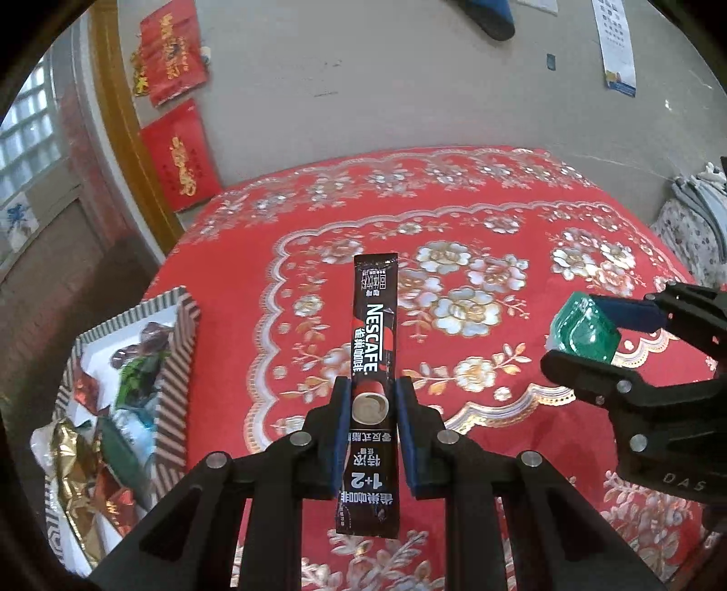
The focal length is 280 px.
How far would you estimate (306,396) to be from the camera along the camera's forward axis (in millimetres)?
190

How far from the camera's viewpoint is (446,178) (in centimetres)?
41.3

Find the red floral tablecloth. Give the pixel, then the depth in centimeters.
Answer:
(455, 236), 30.0 centimeters

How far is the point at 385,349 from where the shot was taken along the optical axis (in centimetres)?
13.1

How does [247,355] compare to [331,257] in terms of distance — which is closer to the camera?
[247,355]

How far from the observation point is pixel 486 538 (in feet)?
0.130

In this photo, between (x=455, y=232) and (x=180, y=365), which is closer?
(x=180, y=365)

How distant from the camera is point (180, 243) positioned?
0.394 m

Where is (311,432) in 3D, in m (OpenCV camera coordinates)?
(-0.019, 0.038, 0.081)

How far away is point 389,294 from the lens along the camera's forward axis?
0.487 ft

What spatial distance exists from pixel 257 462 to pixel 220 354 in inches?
7.39

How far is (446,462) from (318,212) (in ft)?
1.207

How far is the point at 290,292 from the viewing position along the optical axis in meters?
0.267

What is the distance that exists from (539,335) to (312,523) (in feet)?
0.710

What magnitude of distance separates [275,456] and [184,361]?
0.194 m

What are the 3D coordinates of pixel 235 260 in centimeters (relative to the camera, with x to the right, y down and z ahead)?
(-17.3, -6.7, 32.3)

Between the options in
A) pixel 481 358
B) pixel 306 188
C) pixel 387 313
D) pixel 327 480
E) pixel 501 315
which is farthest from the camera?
pixel 306 188

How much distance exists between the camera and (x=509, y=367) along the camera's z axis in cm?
18.6
